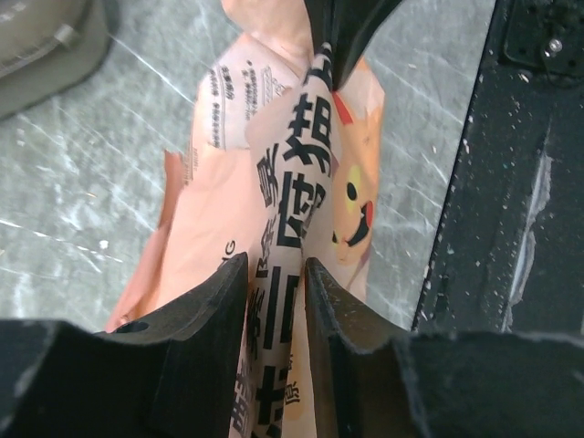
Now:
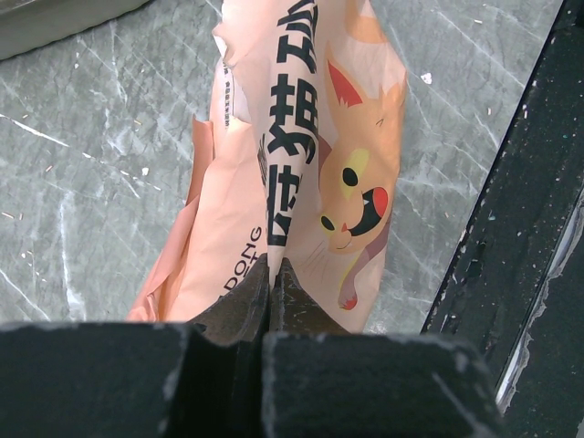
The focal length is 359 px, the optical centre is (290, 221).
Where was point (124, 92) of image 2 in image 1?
[74, 165]
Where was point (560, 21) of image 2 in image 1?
[485, 61]
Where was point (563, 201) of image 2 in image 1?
[513, 227]
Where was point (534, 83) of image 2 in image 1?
[471, 119]
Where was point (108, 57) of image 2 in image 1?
[54, 131]
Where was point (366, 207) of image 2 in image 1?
moved
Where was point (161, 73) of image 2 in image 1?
[111, 142]
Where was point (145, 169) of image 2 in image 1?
[103, 242]
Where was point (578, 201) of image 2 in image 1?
[526, 225]
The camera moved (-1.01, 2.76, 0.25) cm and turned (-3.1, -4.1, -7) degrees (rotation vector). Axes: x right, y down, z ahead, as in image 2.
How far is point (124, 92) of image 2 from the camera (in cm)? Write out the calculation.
In image 1: (74, 165)
Lens distortion: small
With the camera's turn undone = (74, 165) rotated by (3.1, 4.1, 7) degrees = (115, 124)
Parallax in y = 124 - 92 = 32 px
Pixels from centre = 124 - 221 = -97 px
Depth = (focal length * move down - pixels from centre * move ahead) / parallax = (359 * 2.76 - (-97) * 0.25) / 32 = (990.84 - (-24.25)) / 32 = 1015.09 / 32 = 31.7 cm
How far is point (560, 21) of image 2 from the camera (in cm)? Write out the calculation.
In image 1: (485, 61)
Lens distortion: small
With the camera's turn undone = (485, 61) rotated by (3.1, 4.1, 7) degrees = (546, 58)
Parallax in y = 58 - 21 = 37 px
Pixels from centre = 58 - 221 = -163 px
Depth = (focal length * move down - pixels from centre * move ahead) / parallax = (359 * 2.76 - (-163) * 0.25) / 37 = (990.84 - (-40.75)) / 37 = 1031.59 / 37 = 27.9 cm
